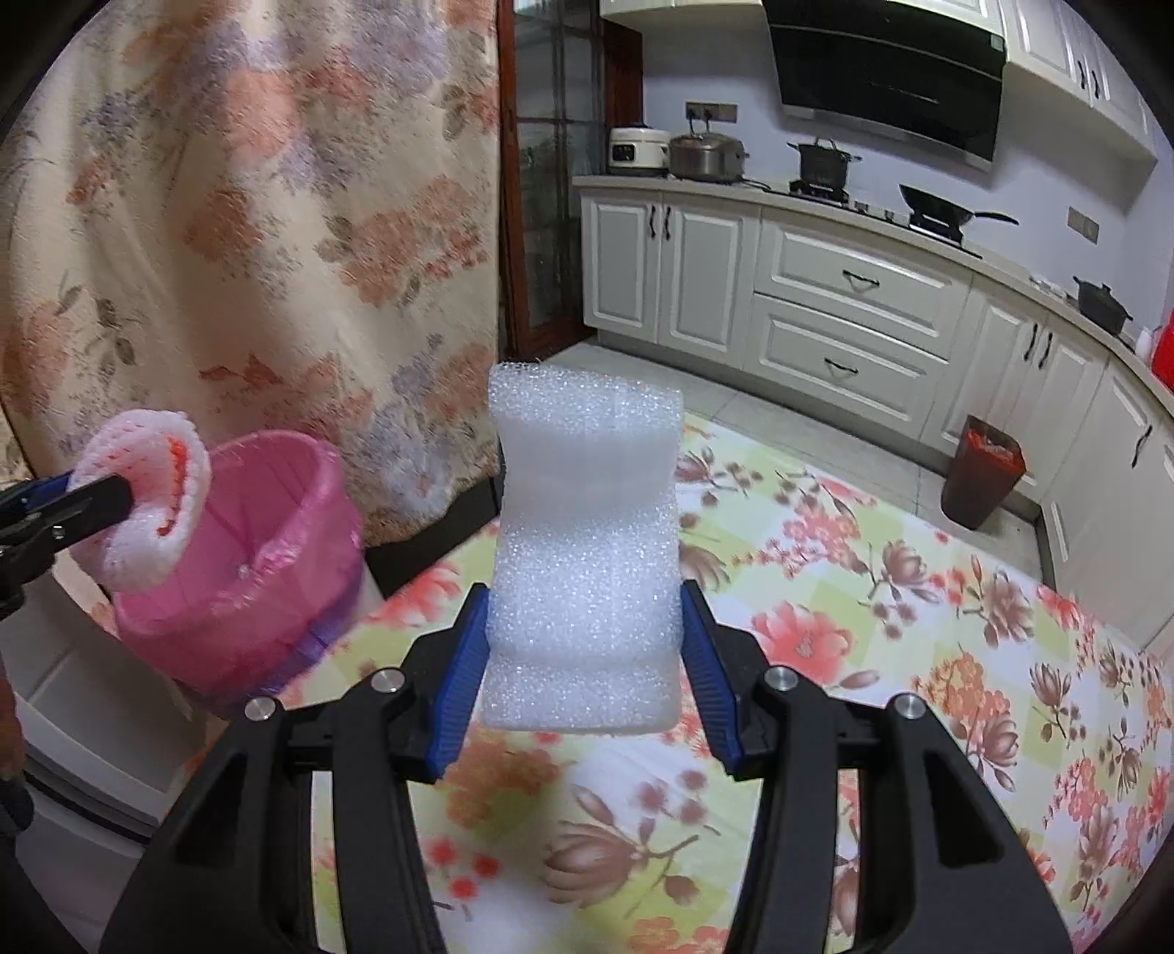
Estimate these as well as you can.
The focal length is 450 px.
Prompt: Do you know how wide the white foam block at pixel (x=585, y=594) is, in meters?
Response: 0.048 m or so.

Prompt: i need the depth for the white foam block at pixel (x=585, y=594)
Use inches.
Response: Estimated at 4.5 in.

